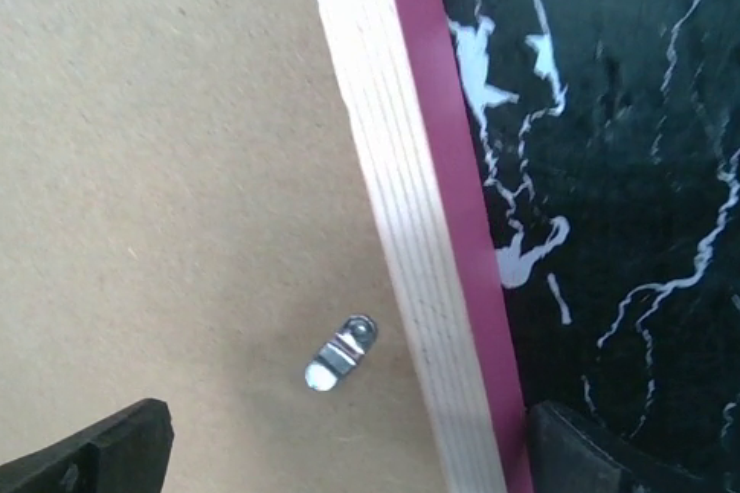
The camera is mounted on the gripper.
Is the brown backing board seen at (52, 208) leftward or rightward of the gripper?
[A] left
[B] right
[A] left
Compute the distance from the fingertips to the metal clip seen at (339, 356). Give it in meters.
0.014 m.
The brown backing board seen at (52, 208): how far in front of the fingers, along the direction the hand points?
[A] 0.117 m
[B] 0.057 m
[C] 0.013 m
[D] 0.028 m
[B] 0.057 m
